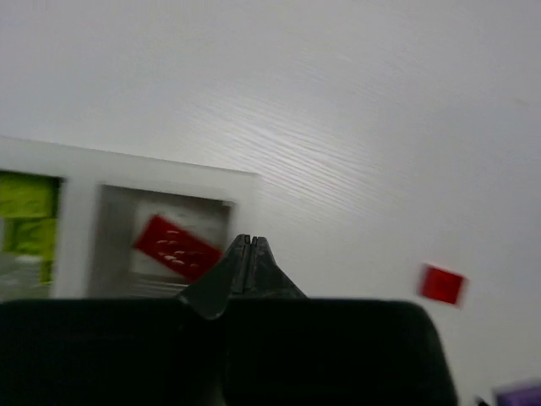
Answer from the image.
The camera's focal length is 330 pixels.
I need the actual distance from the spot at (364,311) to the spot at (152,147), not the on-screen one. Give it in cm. It comes to 30.0 cm.
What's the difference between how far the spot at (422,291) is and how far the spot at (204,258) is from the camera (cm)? My estimate is 8.4 cm.
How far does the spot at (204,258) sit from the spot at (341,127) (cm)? ~18.3 cm
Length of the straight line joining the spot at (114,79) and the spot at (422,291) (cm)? The distance is about 36.5 cm.
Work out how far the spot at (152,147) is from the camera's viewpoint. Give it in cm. I'd estimate 30.4 cm.
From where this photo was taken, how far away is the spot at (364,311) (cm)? Its depth is about 3.3 cm.
